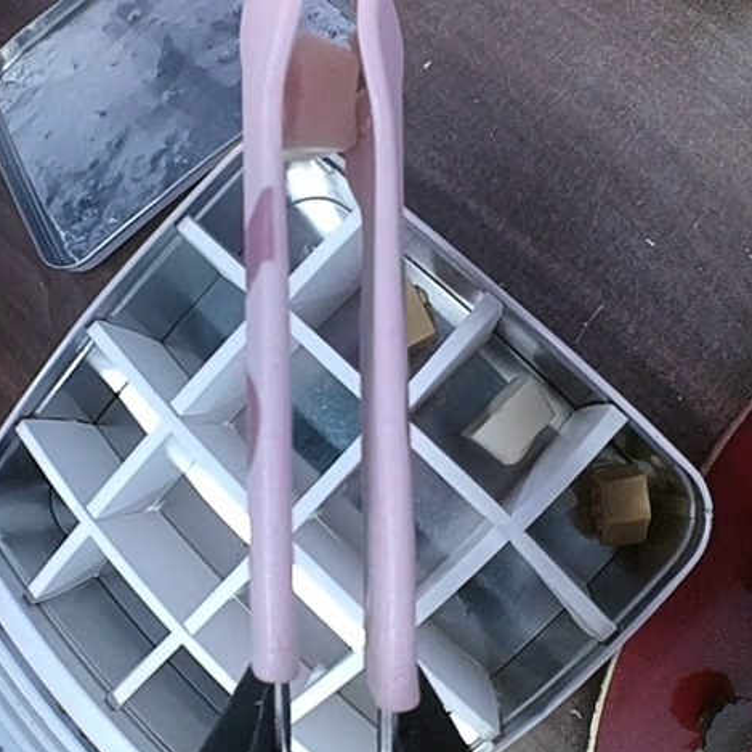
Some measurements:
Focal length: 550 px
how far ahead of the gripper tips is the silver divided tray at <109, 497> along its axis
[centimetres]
7 centimetres or so.
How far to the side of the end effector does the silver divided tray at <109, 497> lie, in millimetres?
It comes to 69 millimetres left.
